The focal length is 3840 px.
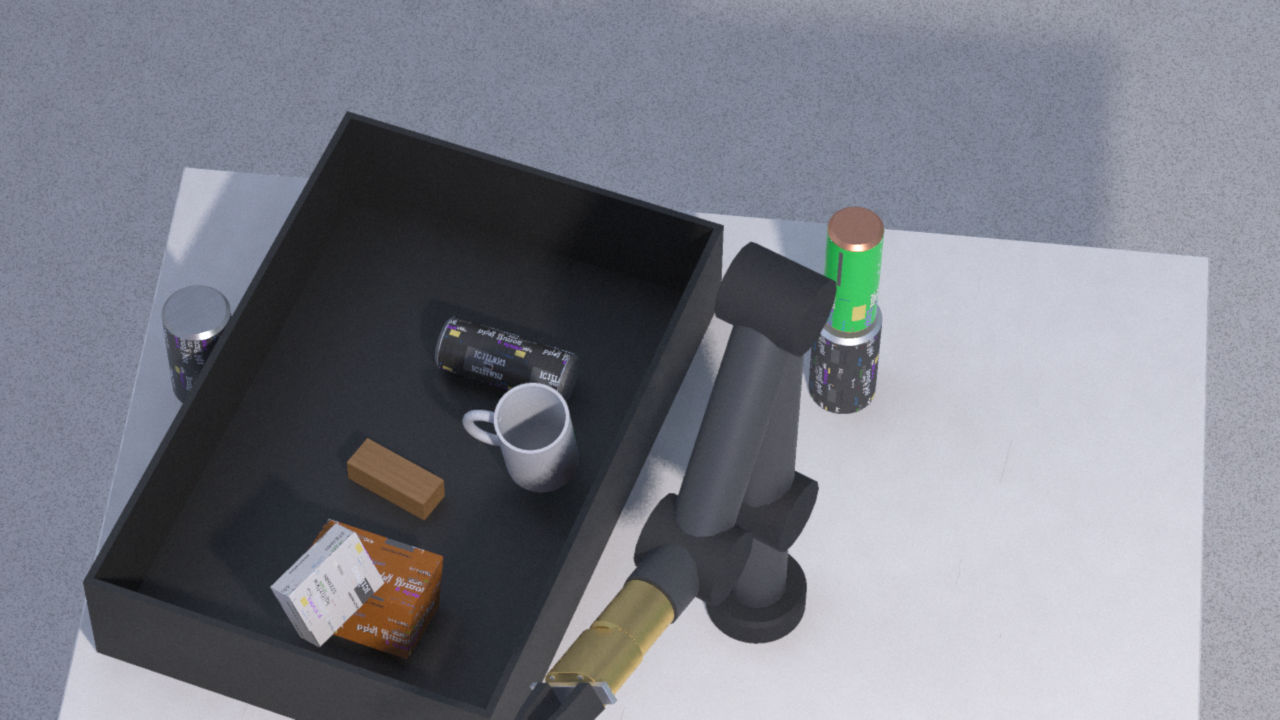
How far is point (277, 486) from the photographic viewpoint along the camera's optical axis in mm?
3693

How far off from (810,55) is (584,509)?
1.613 m

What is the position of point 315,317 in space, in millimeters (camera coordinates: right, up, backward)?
(-322, 42, -3814)

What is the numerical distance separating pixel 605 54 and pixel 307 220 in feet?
4.299

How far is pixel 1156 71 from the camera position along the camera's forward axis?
5.022 m

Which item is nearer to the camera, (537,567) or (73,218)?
(537,567)

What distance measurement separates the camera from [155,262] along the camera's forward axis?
15.818 ft

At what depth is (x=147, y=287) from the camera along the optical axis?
4.798 metres

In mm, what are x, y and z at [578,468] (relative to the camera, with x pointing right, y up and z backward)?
(-59, -105, -3708)

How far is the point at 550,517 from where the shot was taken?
367.4cm

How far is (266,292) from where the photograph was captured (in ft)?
12.216

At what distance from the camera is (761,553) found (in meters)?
3.503

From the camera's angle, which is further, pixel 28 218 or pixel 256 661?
pixel 28 218

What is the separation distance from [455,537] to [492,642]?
0.406 feet

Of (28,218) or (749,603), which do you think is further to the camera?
(28,218)

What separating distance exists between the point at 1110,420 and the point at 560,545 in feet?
1.826

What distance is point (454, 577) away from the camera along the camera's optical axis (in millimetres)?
3632
